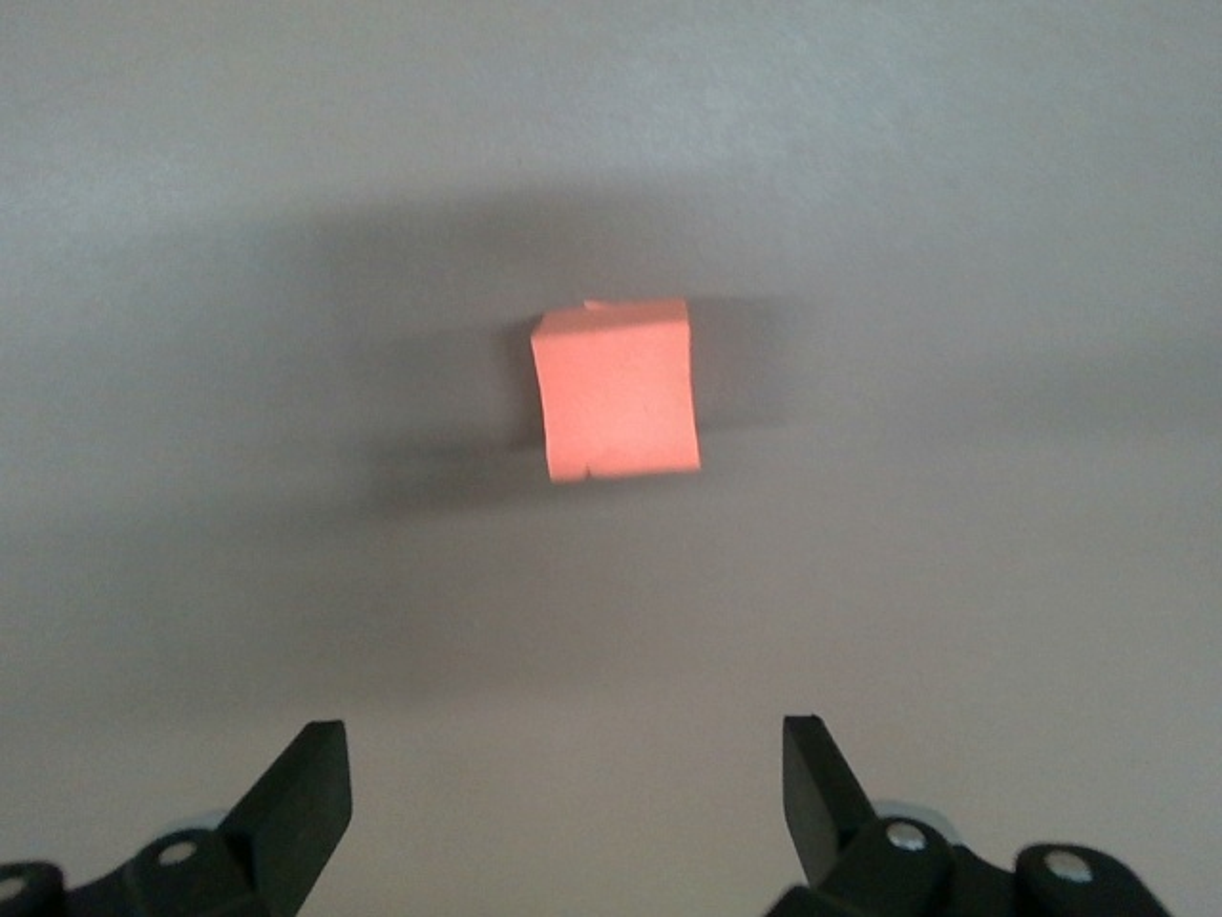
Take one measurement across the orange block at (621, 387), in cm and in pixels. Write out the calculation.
Actual size ≈ 6.0 cm
Endpoints: (541, 394), (690, 382)
Apparent size = √((690 − 541)² + (394 − 382)²) = 149 px
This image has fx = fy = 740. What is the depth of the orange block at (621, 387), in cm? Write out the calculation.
Distance from the camera = focal length × actual size ÷ apparent size = 740 × 6.0 ÷ 149 = 29.8 cm
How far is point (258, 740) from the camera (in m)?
0.420
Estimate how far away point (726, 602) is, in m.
0.387
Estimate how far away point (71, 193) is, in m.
0.323
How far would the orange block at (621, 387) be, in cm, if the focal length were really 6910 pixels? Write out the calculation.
Distance from the camera = focal length × actual size ÷ apparent size = 6910 × 6.0 ÷ 149 = 278.3 cm
